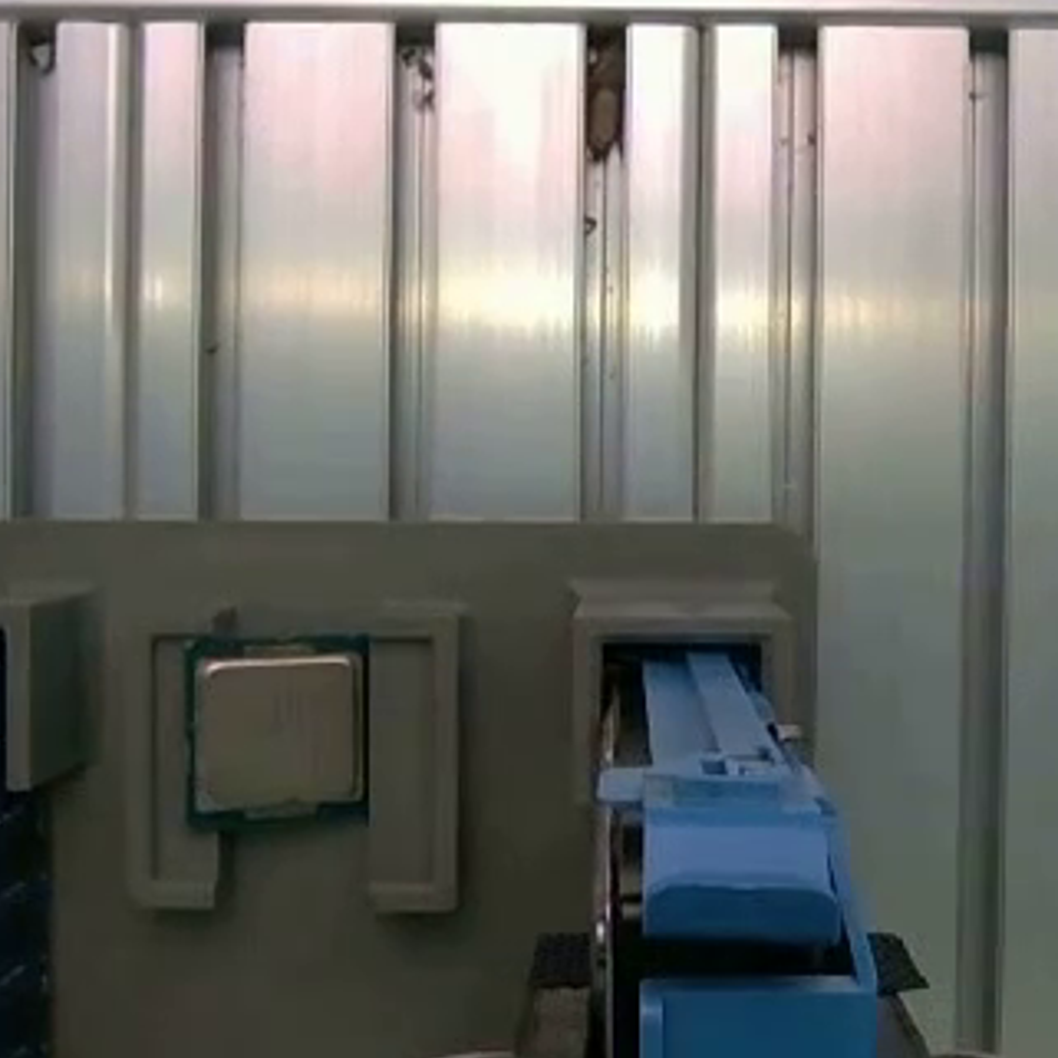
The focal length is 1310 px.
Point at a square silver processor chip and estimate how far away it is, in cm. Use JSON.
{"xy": [278, 713], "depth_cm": 25.6}
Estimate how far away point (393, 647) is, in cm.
25.8
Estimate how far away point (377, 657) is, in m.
0.258
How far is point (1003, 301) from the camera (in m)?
0.275
